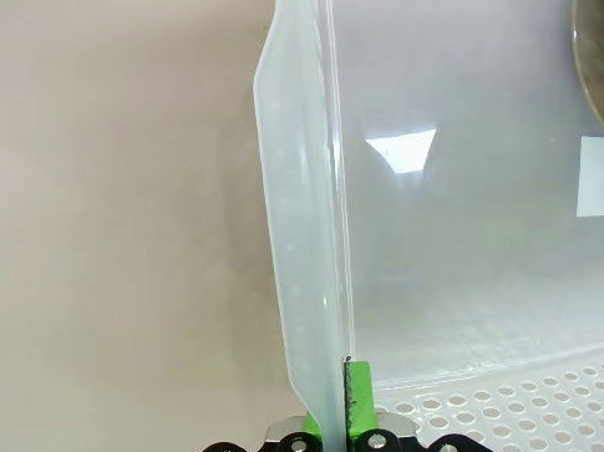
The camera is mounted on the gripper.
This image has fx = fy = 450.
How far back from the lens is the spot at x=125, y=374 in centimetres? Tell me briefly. Around 19.7 cm.
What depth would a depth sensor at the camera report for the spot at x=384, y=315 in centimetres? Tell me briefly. 19.6 cm or so.
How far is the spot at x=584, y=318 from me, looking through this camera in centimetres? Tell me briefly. Depth: 20.4 cm.
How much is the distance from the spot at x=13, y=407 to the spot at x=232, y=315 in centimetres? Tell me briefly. Roughly 14.1 cm in a straight line.
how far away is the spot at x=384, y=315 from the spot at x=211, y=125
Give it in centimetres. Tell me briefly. 11.0 cm or so.
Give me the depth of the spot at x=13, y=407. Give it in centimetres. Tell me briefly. Maybe 19.7 cm.
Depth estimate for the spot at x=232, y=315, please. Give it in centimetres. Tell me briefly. About 19.5 cm.
